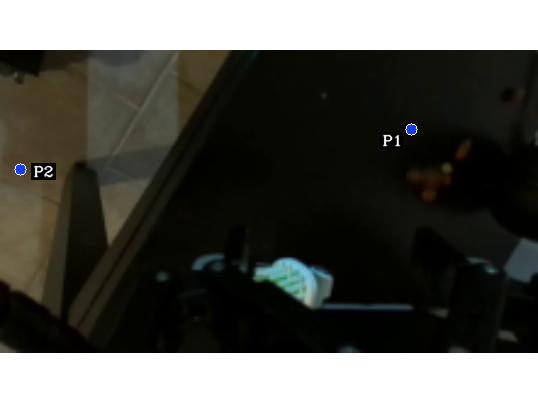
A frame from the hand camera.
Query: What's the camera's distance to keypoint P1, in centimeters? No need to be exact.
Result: ~26 cm
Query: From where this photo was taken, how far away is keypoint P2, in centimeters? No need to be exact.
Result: ~65 cm
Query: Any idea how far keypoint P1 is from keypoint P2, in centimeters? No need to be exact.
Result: ~75 cm
